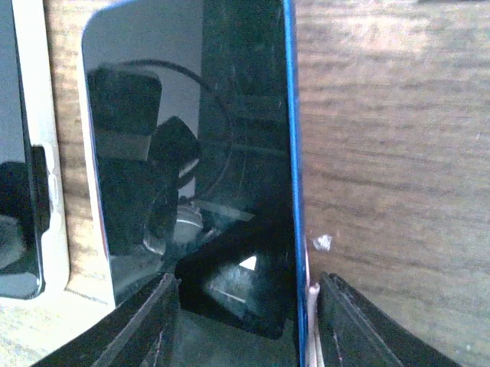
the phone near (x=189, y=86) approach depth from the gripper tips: 0.8 inches
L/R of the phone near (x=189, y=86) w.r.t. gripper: left
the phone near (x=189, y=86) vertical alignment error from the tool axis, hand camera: up 2.4 inches
